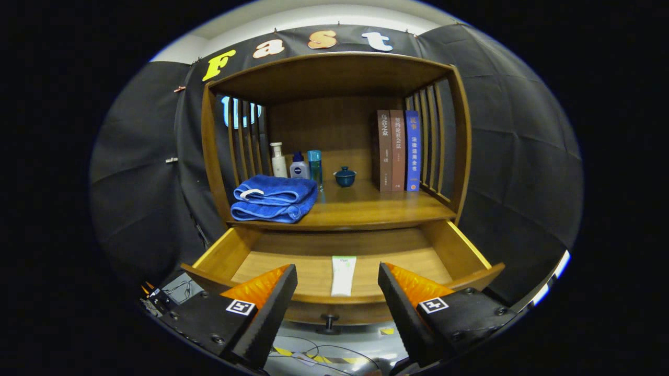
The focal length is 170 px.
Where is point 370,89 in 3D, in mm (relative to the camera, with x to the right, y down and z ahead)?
(103, -399, 456)

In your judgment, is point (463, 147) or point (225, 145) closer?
point (463, 147)

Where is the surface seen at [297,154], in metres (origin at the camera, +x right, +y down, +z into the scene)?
(-0.134, -0.148, 0.524)

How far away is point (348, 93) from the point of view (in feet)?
1.648

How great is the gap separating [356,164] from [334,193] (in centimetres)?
19.4

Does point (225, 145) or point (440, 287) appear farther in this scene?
point (225, 145)

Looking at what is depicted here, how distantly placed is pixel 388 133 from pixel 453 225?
31.7 centimetres

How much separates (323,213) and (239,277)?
271mm

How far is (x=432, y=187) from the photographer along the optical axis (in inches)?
17.61

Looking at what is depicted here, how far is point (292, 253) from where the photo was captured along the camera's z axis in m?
0.396

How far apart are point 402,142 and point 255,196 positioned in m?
0.412

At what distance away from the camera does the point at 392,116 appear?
1.355 ft

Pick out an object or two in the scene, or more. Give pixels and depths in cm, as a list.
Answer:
- open-fronted wooden cabinet [334,73]: 31.1 cm
- tall translucent teal bottle [315,166]: 50.6 cm
- dark teal lidded cup [345,176]: 52.5 cm
- white pump bottle [278,161]: 50.5 cm

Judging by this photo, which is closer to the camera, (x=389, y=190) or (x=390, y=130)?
(x=390, y=130)

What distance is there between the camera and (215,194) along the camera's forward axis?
0.316 m

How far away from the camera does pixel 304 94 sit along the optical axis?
1.542ft

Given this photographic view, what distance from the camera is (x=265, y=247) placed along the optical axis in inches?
16.16

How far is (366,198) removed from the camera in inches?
18.03
